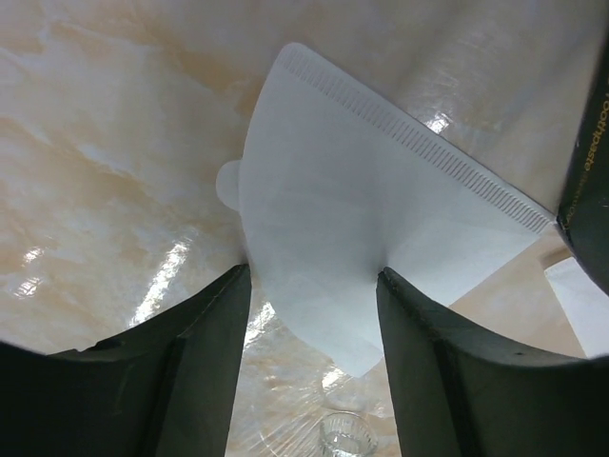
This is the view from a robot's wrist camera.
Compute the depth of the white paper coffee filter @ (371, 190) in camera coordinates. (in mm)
128
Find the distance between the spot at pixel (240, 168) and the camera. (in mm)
123
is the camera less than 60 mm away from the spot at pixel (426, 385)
no
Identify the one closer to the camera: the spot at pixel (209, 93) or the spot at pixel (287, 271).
spot at pixel (209, 93)
